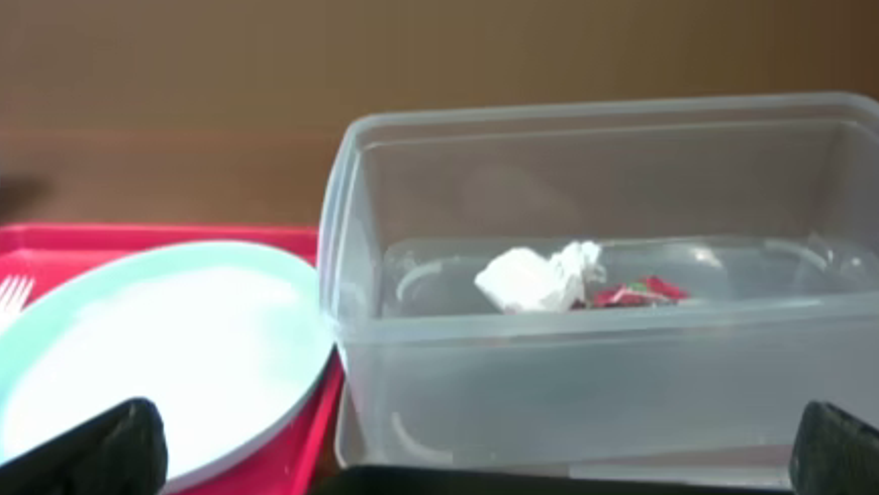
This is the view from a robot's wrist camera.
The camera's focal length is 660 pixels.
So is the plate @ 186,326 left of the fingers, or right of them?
left
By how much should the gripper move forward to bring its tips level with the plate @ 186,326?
0.24 m
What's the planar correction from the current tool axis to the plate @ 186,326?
left: 0.17 m; down: 0.16 m
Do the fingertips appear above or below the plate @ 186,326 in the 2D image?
below
